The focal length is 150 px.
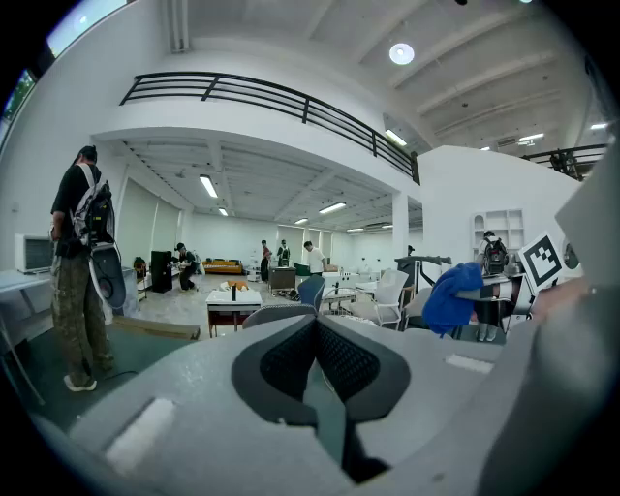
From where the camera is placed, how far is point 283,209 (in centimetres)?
513.5

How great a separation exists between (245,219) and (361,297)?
5.215 m

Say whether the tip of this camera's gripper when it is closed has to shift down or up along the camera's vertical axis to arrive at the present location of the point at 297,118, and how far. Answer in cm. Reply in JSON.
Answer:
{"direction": "up", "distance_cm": 202.8}

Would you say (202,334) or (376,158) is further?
(376,158)

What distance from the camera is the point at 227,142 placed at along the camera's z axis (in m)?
1.782

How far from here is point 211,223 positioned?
5.167 metres

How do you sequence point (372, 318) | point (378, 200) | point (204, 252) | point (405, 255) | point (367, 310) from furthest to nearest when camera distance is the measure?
1. point (204, 252)
2. point (378, 200)
3. point (405, 255)
4. point (367, 310)
5. point (372, 318)

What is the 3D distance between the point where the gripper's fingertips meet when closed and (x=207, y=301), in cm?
170.4

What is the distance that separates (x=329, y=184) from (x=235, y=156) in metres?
2.023

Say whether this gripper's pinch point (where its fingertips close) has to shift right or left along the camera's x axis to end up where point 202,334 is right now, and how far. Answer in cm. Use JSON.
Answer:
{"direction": "left", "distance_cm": 165.7}

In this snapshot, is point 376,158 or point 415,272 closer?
point 415,272

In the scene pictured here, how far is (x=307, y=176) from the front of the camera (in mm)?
2896

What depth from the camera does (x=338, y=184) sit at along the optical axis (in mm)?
3167

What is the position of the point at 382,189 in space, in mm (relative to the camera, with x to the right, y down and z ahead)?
(1664, -1342, 3159)

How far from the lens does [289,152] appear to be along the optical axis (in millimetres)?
1756

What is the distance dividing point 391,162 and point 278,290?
4434mm

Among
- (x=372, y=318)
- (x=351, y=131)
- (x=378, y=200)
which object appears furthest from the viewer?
(x=378, y=200)

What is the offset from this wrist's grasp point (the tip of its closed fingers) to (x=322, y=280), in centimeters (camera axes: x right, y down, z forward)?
(9.2, 28.5, 129.7)

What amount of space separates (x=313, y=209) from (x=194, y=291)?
15.026ft

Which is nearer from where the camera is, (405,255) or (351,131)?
(351,131)

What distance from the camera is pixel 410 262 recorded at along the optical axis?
79.09 inches

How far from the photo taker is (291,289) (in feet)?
14.515

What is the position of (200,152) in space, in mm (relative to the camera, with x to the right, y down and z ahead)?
(-1916, -1605, 1903)

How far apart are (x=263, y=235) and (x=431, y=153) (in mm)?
6253

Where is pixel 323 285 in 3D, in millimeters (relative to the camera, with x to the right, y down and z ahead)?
(105, 369, 1342)

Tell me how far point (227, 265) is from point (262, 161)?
4.873 metres

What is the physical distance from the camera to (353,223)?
5.645 m
